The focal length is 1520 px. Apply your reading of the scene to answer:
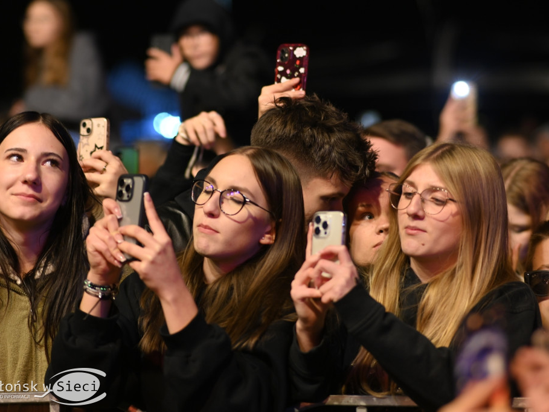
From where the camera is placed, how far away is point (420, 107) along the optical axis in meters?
23.3

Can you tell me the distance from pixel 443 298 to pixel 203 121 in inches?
85.8

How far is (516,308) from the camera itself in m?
4.54

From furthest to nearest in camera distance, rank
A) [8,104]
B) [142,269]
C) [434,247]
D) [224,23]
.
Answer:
[8,104] → [224,23] → [434,247] → [142,269]

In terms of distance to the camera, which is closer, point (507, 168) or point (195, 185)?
point (195, 185)

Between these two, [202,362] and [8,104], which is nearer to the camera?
[202,362]

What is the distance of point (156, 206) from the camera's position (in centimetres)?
664

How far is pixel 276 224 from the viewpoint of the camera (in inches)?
202

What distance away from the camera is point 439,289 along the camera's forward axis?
16.2 ft

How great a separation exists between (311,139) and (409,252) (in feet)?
3.73

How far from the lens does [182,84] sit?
29.2ft

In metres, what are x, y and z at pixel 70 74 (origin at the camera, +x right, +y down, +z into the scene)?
(-1.46, -0.94, 10.87)

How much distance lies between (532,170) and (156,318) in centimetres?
320

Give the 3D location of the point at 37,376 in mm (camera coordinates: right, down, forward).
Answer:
(-801, 576, 5124)

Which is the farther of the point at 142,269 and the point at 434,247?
the point at 434,247

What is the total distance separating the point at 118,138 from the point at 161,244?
10192 millimetres

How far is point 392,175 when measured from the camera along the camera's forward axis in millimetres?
6672

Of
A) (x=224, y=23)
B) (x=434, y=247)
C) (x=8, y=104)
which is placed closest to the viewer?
(x=434, y=247)

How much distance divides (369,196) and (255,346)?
1.80 m

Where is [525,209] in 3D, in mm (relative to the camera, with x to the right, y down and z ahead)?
(1198, 19, 7243)

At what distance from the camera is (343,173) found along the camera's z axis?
6063 millimetres

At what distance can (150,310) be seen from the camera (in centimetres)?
489

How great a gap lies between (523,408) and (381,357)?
16.3 inches
